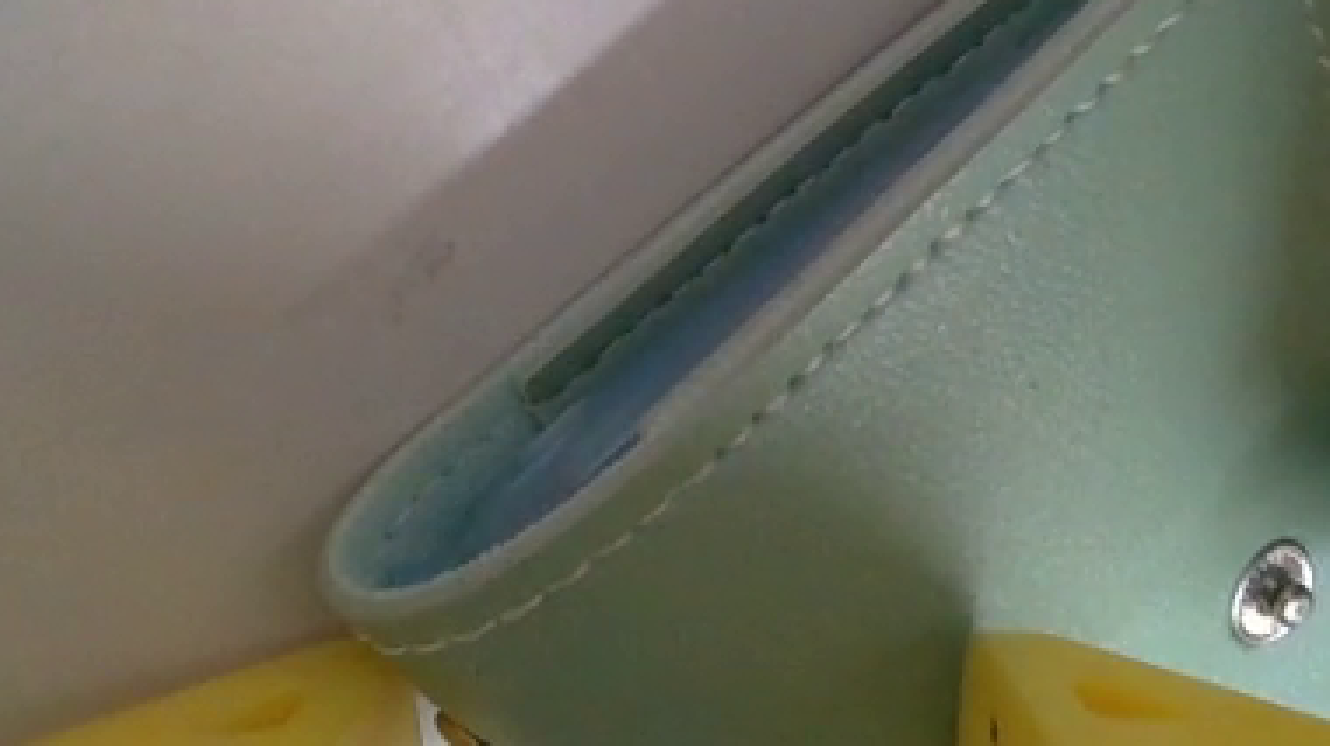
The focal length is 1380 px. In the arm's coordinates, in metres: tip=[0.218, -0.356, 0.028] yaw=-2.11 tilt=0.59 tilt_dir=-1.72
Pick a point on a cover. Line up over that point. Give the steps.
Cover: pixel (1016, 404)
Going straight down, the gripper lands at: (689, 703)
Gap right in the picture ≈ 0.020 m
Gap up in the picture ≈ 0.020 m
Picture right, in the arm's axes = (cos(yaw), sin(yaw)) = (cos(-2.11), sin(-2.11)) = (-0.513, -0.858)
Picture up, in the arm's axes = (-sin(yaw), cos(yaw)) = (0.858, -0.513)
Move = gap right * picture right + gap up * picture up = 0.020 * (-0.513, -0.858) + 0.020 * (0.858, -0.513) = (0.007, -0.027) m
New position = tip + move = (0.218, -0.356) + (0.007, -0.027) = (0.225, -0.383) m
Length of the move = sqrt(0.007^2 + (-0.027)^2) = 0.028 m
Lined up already (within 0.02 m)? 0.028 >= 0.02, so no
